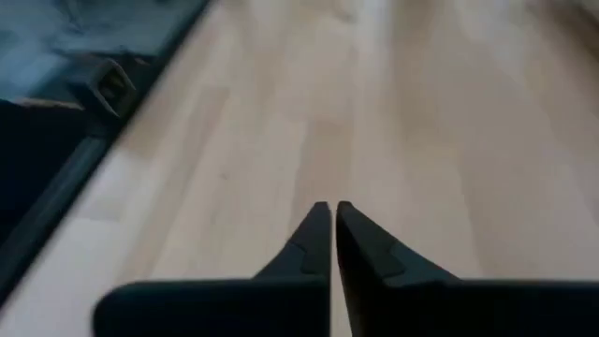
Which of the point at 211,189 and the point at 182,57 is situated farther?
the point at 182,57

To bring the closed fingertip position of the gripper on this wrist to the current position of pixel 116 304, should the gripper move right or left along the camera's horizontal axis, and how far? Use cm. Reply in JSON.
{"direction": "left", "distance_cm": 3.3}

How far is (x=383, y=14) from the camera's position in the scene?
1.451 feet

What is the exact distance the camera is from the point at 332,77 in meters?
0.353

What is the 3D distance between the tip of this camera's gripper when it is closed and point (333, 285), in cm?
11.8

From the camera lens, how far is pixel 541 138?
0.287 meters

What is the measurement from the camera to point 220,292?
3.5 centimetres

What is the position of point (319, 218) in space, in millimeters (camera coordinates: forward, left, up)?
(90, -5, -14)

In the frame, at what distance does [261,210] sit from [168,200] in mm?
81

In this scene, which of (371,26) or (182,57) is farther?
(371,26)

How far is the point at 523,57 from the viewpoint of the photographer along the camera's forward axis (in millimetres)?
367

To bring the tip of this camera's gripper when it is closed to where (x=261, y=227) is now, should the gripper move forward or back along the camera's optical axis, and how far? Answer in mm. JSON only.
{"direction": "forward", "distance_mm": 129}

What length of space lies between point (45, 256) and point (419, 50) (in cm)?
43.5

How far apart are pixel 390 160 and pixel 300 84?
13.9 centimetres

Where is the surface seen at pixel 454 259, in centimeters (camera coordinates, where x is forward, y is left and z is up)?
(21.8, -11.0, -6.5)

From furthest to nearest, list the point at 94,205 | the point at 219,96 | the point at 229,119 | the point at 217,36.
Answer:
the point at 217,36 > the point at 219,96 > the point at 229,119 > the point at 94,205

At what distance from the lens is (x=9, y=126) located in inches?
12.27

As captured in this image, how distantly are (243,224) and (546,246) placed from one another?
0.227 m

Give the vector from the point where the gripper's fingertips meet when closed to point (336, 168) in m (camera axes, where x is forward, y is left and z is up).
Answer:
(0.163, -0.021, 0.020)

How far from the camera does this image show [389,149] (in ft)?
0.930

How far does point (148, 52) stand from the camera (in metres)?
0.390

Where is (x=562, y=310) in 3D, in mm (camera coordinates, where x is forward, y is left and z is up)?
(37, -32, -17)

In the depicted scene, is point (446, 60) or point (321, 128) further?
point (446, 60)

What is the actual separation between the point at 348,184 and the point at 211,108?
171 millimetres

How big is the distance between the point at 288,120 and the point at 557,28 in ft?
1.292

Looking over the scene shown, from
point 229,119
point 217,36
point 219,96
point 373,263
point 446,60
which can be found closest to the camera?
point 373,263

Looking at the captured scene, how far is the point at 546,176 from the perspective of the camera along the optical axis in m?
0.260
